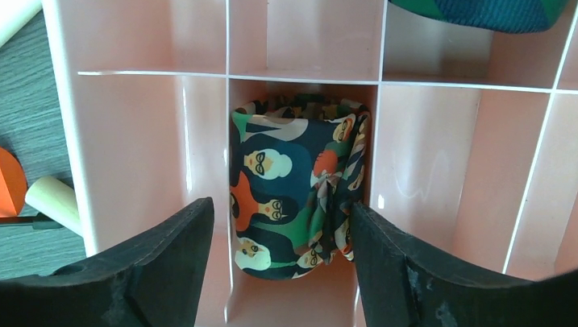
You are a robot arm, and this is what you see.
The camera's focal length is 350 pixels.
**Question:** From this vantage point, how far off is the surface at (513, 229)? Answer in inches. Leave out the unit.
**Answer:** 5.2

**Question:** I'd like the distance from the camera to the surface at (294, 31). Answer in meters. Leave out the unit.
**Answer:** 0.189

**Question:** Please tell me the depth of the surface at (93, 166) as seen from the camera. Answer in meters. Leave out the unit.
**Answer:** 0.154

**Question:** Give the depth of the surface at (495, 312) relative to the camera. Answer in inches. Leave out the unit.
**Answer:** 1.9

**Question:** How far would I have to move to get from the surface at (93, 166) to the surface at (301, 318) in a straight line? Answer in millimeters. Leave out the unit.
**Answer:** 119

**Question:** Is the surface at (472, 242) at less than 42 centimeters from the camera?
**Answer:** yes

